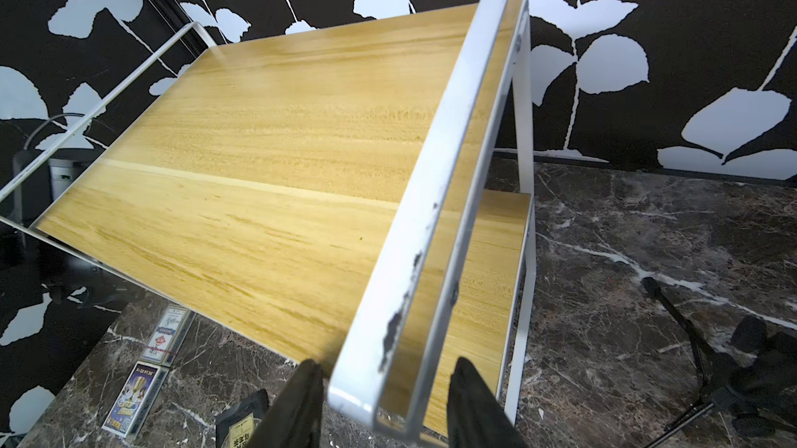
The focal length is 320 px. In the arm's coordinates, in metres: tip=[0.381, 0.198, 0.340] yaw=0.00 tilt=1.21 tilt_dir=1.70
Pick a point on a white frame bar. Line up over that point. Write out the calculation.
White frame bar: pixel (377, 327)
Going straight down, the gripper lands at: (382, 369)
Offset right in the image: about 0.009 m
Offset up in the image: about 0.000 m
Image right, in the arm's axes = (cos(yaw), sin(yaw)) = (cos(0.00), sin(0.00)) = (1.000, 0.000)
Image up, in the arm's axes = (-sin(yaw), cos(yaw)) = (0.000, 1.000)
Move = offset right * image right + offset up * image up = 0.009 * (1.000, 0.000) + 0.000 * (0.000, 1.000) = (0.009, 0.000) m
Target = tip + move = (0.381, 0.198) + (0.009, 0.000) = (0.390, 0.198) m
Distance to move = sqrt(0.009^2 + 0.000^2) = 0.009 m
Lined up to begin with (within 0.02 m)? 0.009 < 0.02, so yes
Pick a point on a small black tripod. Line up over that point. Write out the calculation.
Small black tripod: pixel (737, 389)
Going straight down, the gripper lands at: (382, 369)
Offset right in the image: about 0.202 m
Offset up in the image: about 0.031 m (measured in the arm's xy plane; from this camera angle, the point appears below the landing spot)
Image right, in the arm's axes = (cos(yaw), sin(yaw)) = (cos(0.00), sin(0.00)) = (1.000, 0.000)
Image up, in the arm's axes = (-sin(yaw), cos(yaw)) = (0.000, 1.000)
Move = offset right * image right + offset up * image up = 0.202 * (1.000, 0.000) + 0.031 * (0.000, 1.000) = (0.202, 0.031) m
Target = tip + move = (0.381, 0.198) + (0.202, 0.031) = (0.583, 0.229) m
Distance to move = sqrt(0.202^2 + 0.031^2) = 0.204 m
Lined up to begin with (within 0.02 m)? 0.204 >= 0.02, so no
